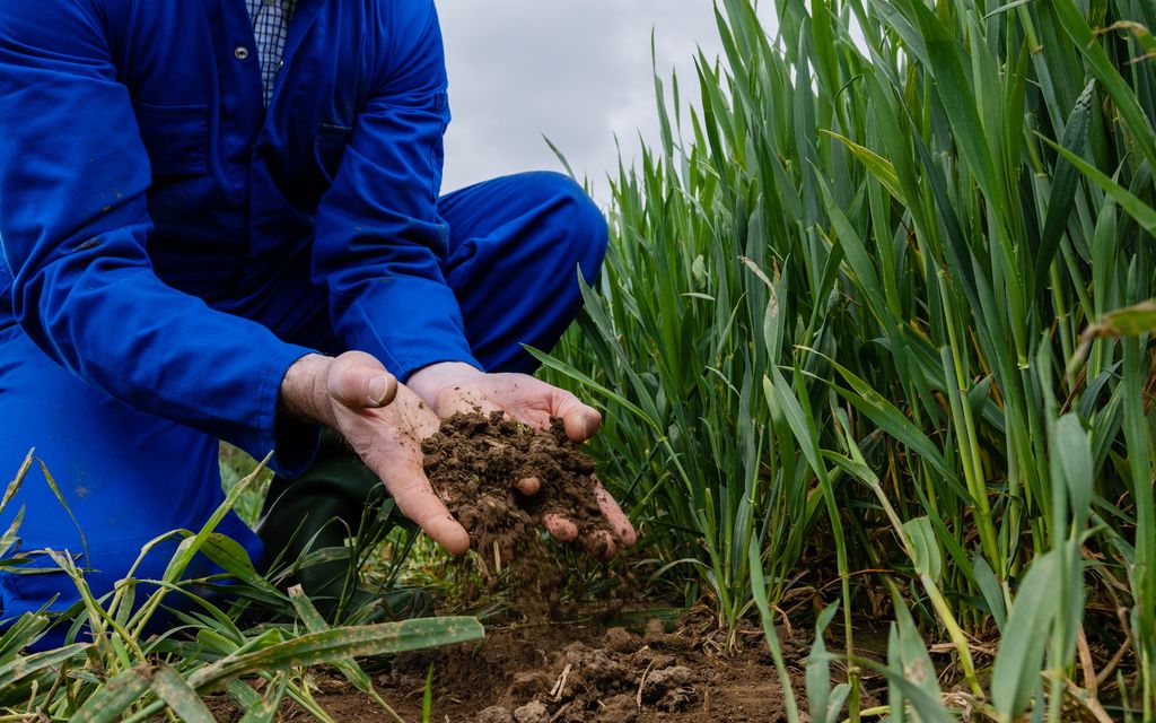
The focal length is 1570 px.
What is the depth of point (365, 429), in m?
1.360
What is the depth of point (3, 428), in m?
1.531
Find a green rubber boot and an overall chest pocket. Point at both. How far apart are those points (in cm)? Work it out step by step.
Green rubber boot: pixel (333, 534), depth ≈ 164.5 cm
Overall chest pocket: pixel (175, 137), depth ≈ 155.6 cm
Offset across the image ≈ 43.0 cm
Depth offset = 164.5 − 155.6 = 8.9 cm
Distance = √(offset across the image² + depth offset²) = √(43.0² + 8.9²) = 43.9 cm
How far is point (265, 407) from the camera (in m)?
1.382
